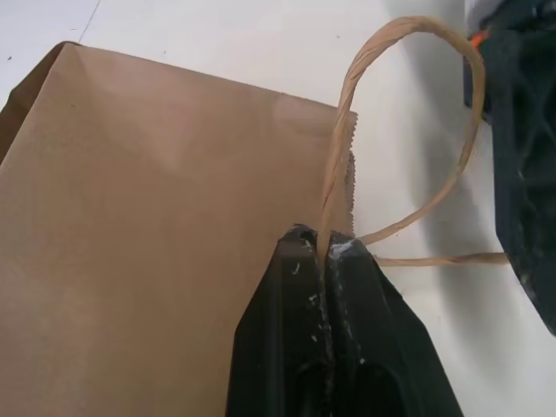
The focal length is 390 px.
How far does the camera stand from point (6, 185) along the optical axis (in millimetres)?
119

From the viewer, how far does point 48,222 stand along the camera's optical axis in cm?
11.6

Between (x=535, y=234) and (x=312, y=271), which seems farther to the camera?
(x=535, y=234)

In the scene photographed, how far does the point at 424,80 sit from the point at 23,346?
0.747ft

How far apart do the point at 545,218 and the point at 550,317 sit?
30 mm

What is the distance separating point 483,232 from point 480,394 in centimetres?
6.7

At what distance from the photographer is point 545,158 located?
9.2cm

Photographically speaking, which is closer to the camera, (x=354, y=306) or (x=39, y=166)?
(x=354, y=306)

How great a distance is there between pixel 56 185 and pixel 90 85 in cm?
4.0

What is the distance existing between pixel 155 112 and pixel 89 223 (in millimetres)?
46

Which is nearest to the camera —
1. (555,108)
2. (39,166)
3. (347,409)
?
(347,409)

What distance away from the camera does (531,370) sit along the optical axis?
0.137m

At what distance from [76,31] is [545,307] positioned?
0.487 m

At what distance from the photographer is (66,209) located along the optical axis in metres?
0.119

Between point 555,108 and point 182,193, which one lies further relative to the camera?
point 182,193

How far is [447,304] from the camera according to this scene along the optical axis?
16.0 cm

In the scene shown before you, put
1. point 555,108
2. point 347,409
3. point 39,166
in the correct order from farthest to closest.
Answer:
point 39,166, point 555,108, point 347,409

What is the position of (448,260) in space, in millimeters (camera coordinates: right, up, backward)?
(73, -22, -167)

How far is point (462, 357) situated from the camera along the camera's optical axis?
14.8 cm

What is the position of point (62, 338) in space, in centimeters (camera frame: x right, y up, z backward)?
(-5.6, -3.4, -10.2)

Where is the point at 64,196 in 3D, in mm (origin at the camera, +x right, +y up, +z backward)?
(-66, 4, -121)

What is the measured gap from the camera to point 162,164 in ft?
0.429

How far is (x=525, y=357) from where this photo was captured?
0.140 meters
